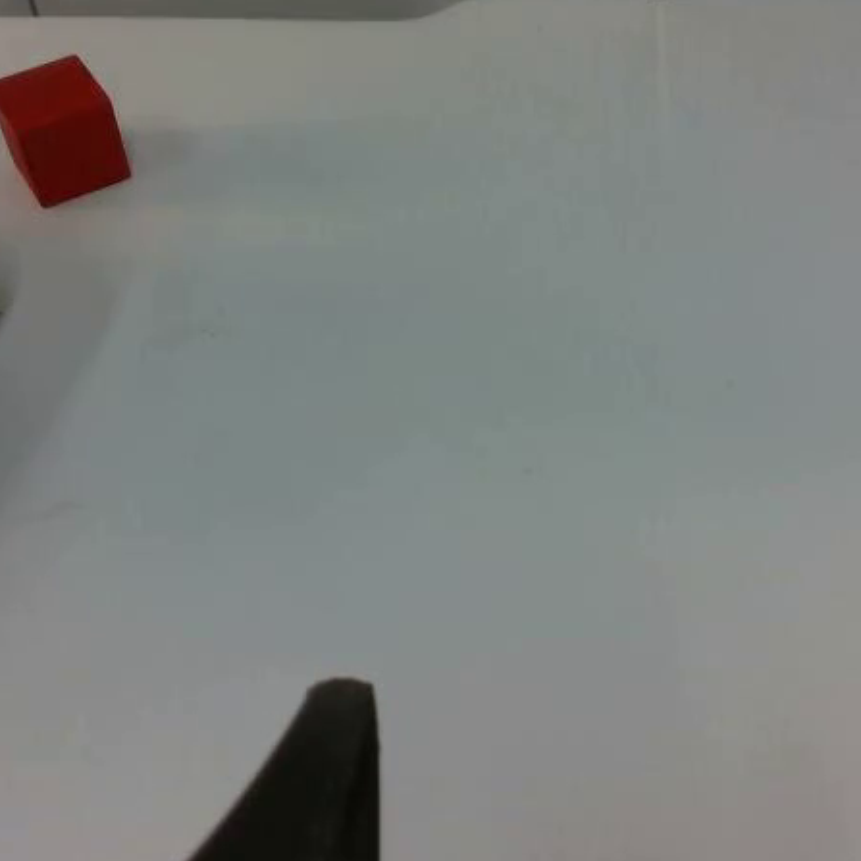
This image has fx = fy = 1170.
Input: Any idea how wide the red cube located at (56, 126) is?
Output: Approximately 55 millimetres.
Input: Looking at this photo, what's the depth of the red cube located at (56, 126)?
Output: Approximately 580 millimetres.
